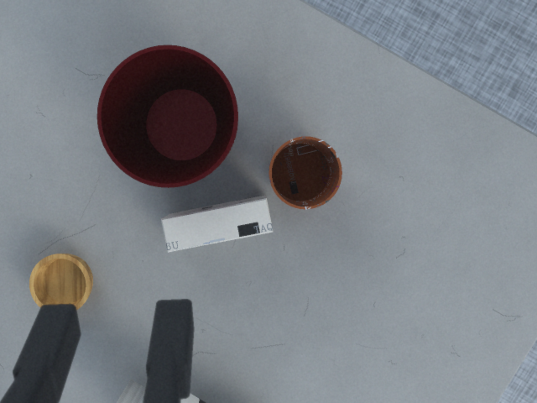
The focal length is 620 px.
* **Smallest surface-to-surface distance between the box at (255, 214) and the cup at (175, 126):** 19 mm
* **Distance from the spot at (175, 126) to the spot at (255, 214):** 91 mm
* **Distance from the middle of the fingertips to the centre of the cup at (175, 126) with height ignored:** 65 mm
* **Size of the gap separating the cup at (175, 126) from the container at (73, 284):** 81 mm
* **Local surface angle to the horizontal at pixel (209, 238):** 1°
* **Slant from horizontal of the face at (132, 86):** 78°
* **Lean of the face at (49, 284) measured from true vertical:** 90°
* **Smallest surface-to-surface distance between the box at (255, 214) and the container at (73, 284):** 62 mm
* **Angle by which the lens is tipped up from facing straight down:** 3°
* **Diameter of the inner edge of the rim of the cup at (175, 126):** 78 mm
